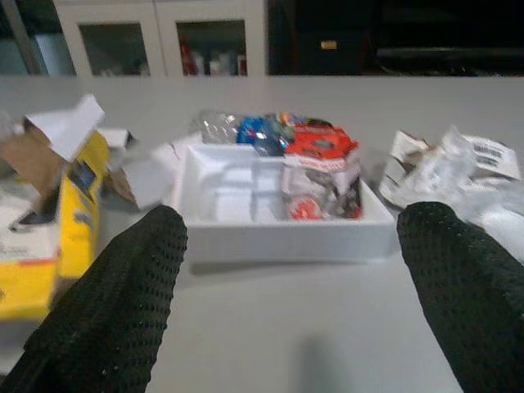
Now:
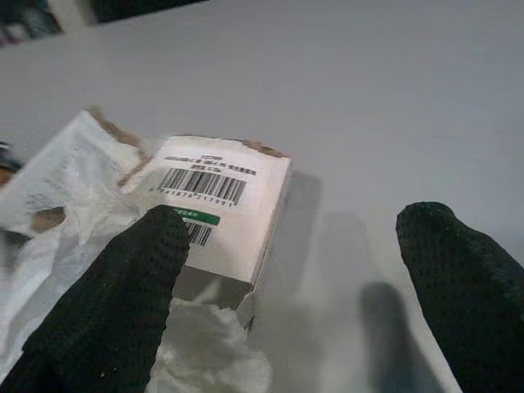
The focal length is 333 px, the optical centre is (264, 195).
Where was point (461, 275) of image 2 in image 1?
on the gripper
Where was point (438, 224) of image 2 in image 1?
on the gripper
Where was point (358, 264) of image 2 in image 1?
out of view
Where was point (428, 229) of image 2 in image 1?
on the gripper
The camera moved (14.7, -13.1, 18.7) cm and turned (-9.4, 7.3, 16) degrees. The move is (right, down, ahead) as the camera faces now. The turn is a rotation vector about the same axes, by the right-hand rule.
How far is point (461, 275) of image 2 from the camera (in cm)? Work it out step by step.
Match in image 1: it moves with the camera, so can't triangulate
Depth ≈ 7.1 cm
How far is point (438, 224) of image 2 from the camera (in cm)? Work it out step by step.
Match in image 1: it moves with the camera, so can't triangulate
Depth ≈ 8.2 cm
